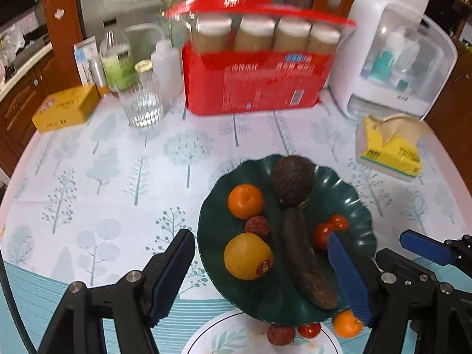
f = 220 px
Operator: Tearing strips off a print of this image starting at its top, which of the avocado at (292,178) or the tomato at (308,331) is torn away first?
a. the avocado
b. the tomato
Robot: a.
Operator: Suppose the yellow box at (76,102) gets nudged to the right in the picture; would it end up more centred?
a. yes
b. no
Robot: a.
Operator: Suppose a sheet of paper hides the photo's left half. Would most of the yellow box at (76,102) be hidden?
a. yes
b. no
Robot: a.
